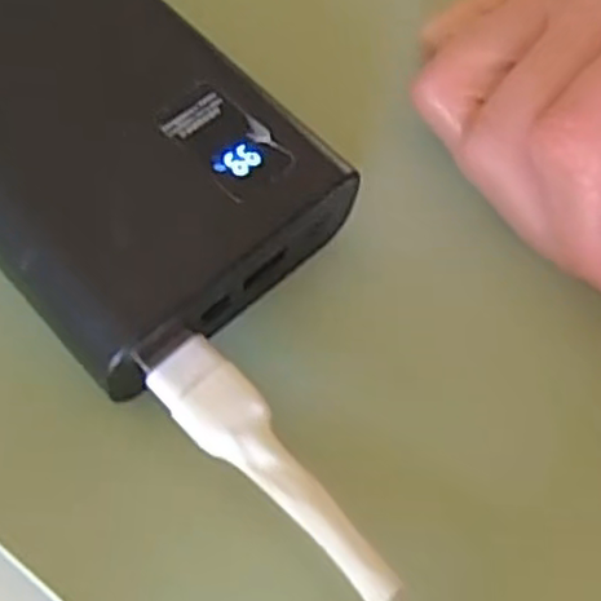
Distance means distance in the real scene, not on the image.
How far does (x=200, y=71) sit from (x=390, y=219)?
0.189 ft

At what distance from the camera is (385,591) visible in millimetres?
149

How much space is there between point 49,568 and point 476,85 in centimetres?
13.2

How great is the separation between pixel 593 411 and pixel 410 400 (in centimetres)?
3.9

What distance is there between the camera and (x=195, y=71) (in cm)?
18.2

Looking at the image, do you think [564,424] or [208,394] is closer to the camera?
[208,394]

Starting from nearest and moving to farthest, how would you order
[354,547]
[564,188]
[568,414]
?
[354,547]
[564,188]
[568,414]

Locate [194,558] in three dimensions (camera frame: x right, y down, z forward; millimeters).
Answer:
(-19, 46, 161)

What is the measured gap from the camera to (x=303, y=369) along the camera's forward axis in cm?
18.7

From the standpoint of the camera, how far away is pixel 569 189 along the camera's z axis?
174mm

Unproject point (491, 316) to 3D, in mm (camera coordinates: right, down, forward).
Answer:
(42, 3, 203)

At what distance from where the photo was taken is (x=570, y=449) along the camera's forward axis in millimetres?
191

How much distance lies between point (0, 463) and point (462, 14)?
146 mm

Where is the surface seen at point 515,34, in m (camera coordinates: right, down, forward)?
(0.047, -0.059, 0.199)

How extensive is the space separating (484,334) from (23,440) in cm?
10.1

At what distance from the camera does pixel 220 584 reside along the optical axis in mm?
160

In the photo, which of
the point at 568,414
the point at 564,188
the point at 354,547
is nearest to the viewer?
the point at 354,547

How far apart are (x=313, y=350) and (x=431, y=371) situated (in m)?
0.025

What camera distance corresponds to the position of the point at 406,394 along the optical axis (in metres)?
0.189

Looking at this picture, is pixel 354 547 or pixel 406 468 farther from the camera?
pixel 406 468

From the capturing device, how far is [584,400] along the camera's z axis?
0.643 feet

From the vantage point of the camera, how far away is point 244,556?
0.536 ft

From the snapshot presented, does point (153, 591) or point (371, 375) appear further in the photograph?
point (371, 375)
